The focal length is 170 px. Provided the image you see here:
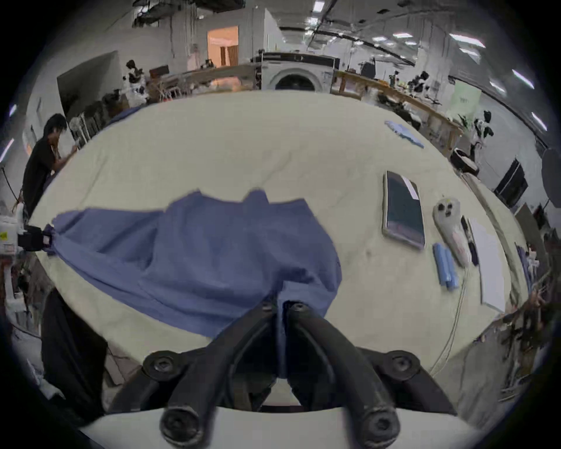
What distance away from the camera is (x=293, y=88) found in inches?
44.43

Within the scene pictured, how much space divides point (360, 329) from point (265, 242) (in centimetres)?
15.3

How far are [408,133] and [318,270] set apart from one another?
0.709 metres

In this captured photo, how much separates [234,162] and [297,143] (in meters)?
0.143

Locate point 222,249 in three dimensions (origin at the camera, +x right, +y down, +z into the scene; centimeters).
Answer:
(-7.5, 3.3, 20.6)

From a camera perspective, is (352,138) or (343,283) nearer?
(343,283)

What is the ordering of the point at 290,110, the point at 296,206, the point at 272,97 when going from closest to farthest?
the point at 296,206 < the point at 290,110 < the point at 272,97

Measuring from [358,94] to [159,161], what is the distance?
2.622 m

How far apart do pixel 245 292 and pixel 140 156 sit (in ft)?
1.392

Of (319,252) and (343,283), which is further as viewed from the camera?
(319,252)

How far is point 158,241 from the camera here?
0.525ft

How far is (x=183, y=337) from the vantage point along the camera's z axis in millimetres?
120

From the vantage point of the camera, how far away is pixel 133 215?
191 mm

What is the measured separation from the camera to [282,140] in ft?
1.089

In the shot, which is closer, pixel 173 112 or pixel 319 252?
pixel 319 252

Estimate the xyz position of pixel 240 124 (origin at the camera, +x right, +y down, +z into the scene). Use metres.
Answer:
(-0.109, -0.270, 0.387)

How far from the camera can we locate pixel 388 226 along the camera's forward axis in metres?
0.202

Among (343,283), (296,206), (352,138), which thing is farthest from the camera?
(352,138)

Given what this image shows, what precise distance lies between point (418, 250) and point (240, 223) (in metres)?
0.267

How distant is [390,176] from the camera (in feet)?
0.871

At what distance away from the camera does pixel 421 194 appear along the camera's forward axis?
0.258 metres

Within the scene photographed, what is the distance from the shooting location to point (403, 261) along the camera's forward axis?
0.177 metres

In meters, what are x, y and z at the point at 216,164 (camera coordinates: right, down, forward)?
(-0.115, -0.109, 0.274)
